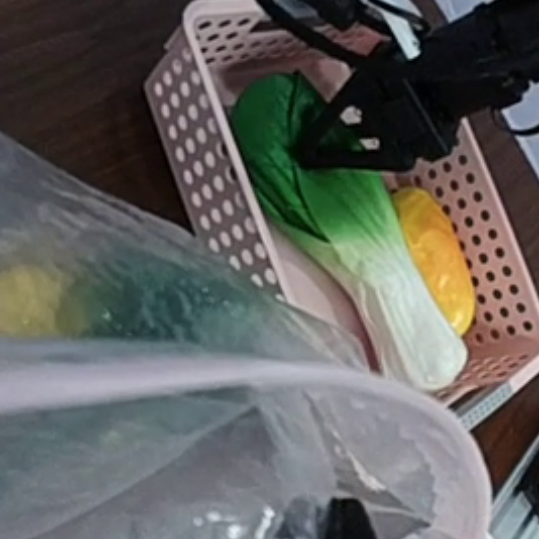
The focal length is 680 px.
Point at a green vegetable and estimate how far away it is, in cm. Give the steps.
Pixel: (334, 210)
Endpoints: (246, 91), (457, 374)
Size in pixels = √((457 − 246)² + (374 − 91)²) = 353 px
Physical size ≈ 23.4 cm
Distance = focal length × physical size / size in pixels = 680 × 23.4 / 353 = 45.1 cm
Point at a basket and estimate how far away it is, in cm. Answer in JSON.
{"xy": [227, 43], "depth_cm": 43.2}
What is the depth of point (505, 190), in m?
0.637
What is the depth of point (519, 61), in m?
0.357
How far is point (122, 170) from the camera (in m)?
0.407
